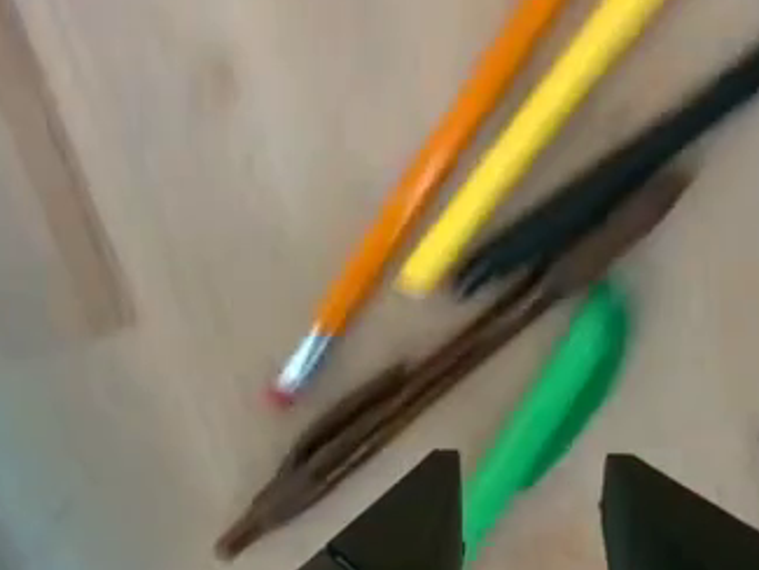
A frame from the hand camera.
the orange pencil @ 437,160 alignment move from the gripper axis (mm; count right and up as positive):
(-17, +37)
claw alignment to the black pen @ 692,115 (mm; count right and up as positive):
(+48, +46)
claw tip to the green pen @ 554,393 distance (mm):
83
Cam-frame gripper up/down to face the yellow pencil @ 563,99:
up
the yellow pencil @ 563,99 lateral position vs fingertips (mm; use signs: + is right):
+14
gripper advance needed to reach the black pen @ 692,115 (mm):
107
